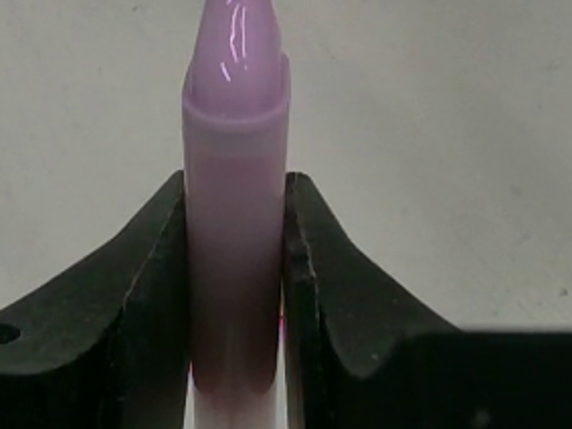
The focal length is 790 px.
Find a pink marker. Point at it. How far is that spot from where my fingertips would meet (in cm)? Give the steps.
Where the fingertips would meet: pixel (241, 193), depth ≈ 14.9 cm
Pink marker: pixel (237, 81), depth ≈ 10.0 cm
Forward = object depth - fingertip depth = 10.0 - 14.9 = -4.9 cm
Right of the fingertips ≈ 0.2 cm
Down from the fingertips ≈ -1.9 cm
Distance = √(forward² + right² + down²) = √((-4.9)² + 0.2² + (-1.9)²) = 5.3 cm
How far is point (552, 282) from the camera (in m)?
0.29
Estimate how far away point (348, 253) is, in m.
0.10
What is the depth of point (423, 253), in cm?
30.4
